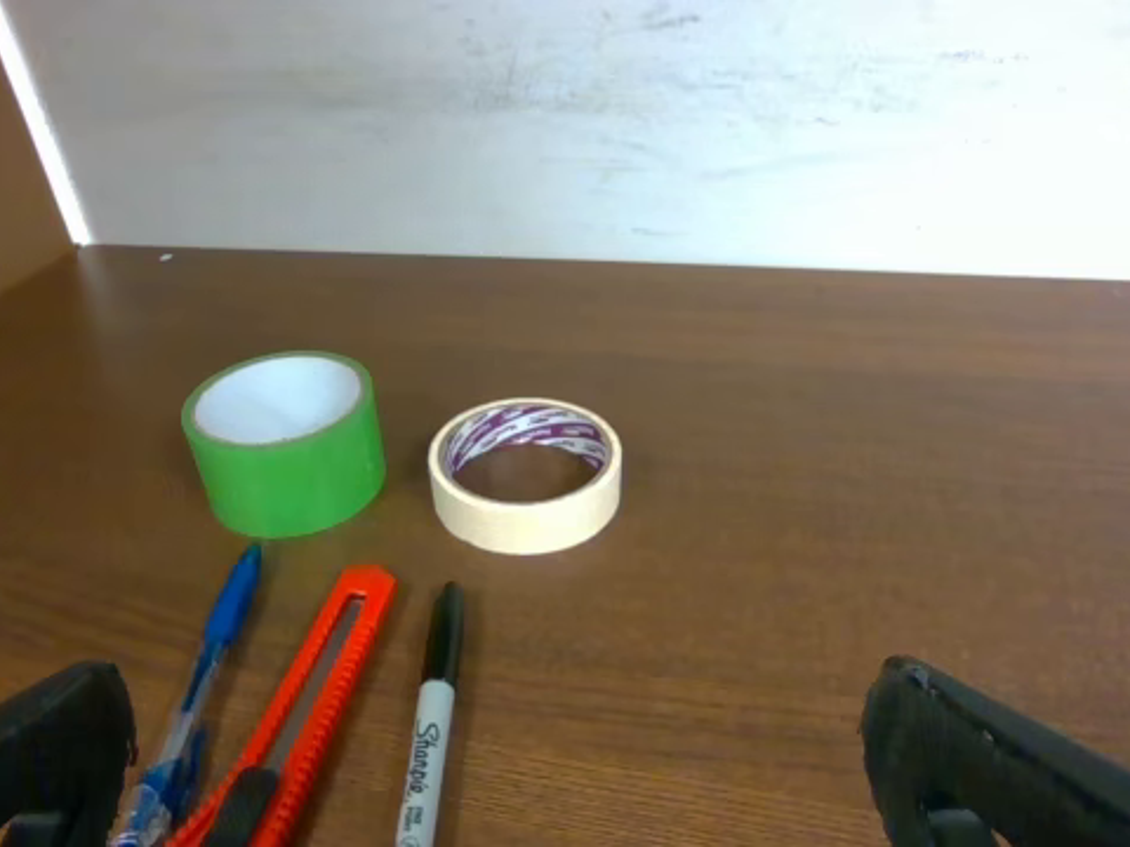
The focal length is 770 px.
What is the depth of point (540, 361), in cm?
47.8
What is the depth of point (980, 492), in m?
0.353
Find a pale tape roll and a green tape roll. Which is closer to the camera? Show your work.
Pale tape roll: pixel (509, 528), depth ≈ 32.9 cm
Green tape roll: pixel (278, 415), depth ≈ 39.3 cm
Comparison: 32.9 < 39.3
Closer to the camera: pale tape roll
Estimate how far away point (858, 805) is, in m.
0.234
